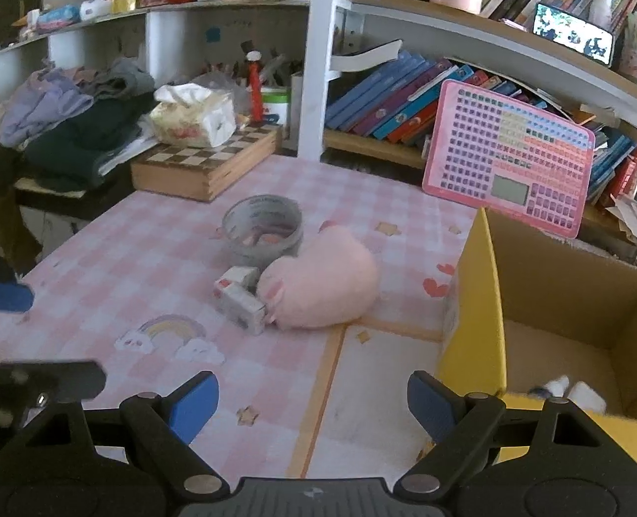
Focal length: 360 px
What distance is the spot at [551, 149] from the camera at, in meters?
0.562 meters.
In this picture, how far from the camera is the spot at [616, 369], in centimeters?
31.3 centimeters.
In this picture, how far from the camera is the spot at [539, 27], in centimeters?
46.5 centimeters.
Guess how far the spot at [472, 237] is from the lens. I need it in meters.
0.324 meters.
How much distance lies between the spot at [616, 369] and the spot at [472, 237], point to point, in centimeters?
25.0 centimeters.
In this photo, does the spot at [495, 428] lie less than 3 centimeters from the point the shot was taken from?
No.
